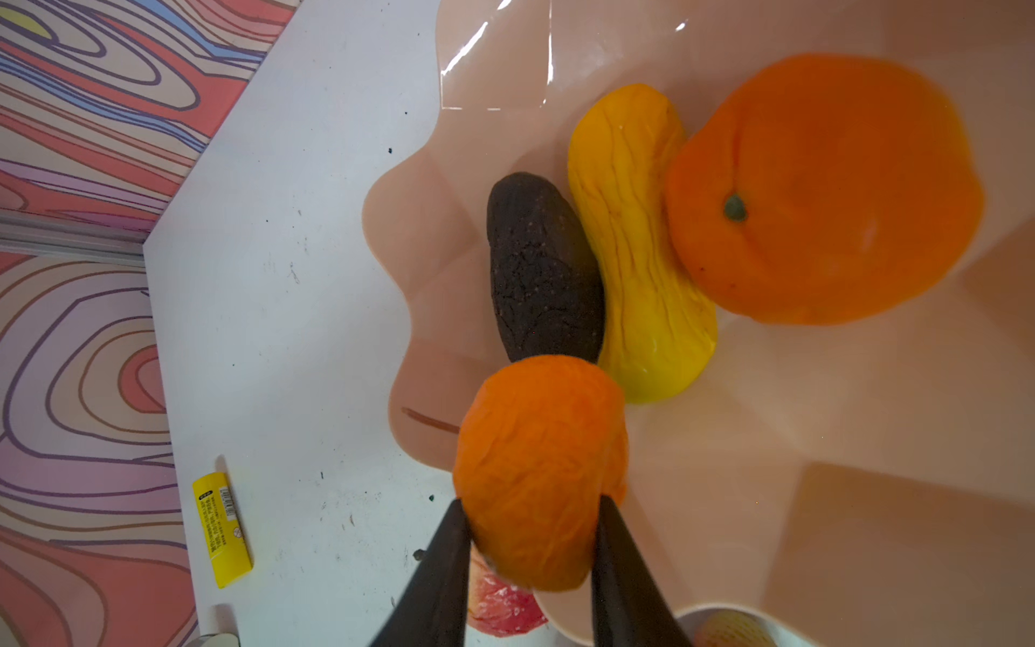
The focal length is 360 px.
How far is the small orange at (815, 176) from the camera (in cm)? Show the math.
Real size ≈ 6.5 cm
Endpoints: (781, 61), (857, 317)
Apparent size = sqrt((857 - 781)^2 + (317 - 61)^2) = 267 px
Distance = focal length * real size / apparent size = 360 * 6.5 / 267 = 8.8 cm
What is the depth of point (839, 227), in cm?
8.3
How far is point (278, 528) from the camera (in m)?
0.33
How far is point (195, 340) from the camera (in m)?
0.42
